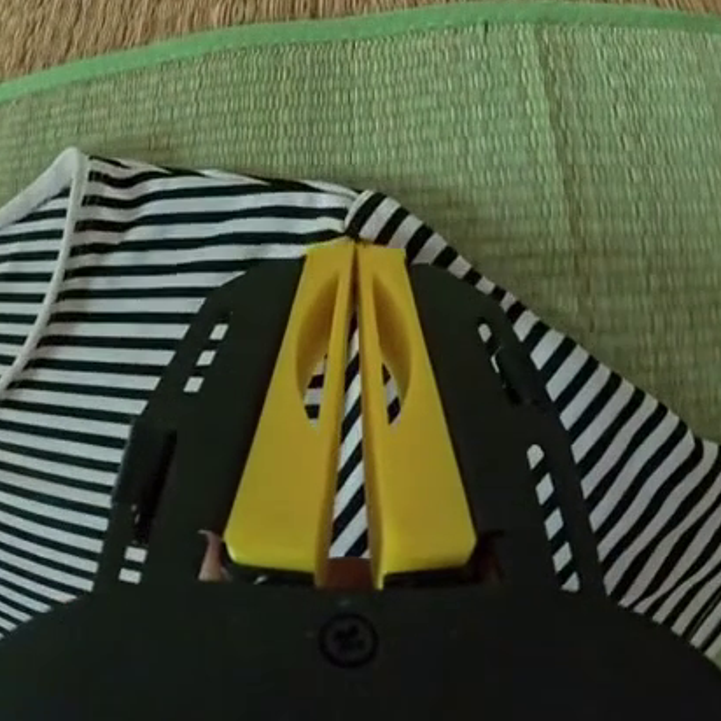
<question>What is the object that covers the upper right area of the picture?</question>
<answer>A green woven mat</answer>
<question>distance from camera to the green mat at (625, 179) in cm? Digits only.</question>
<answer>20.1</answer>
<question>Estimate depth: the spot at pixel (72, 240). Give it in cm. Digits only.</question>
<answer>22.9</answer>
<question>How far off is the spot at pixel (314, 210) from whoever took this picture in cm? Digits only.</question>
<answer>21.9</answer>
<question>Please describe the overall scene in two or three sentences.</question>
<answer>A garment with black and white stripes and a white-edged neckline is spread out on a green woven mat. A dark gripper with two yellow fingers extends over it from the bottom of the view. Beyond the green edging of the mat, a tan, woven-looking surface is visible.</answer>
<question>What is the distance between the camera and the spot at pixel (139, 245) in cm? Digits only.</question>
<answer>23.3</answer>
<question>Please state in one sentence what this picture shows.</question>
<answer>A gripper with yellow fingers is positioned over a black and white striped garment lying on a green woven mat.</answer>
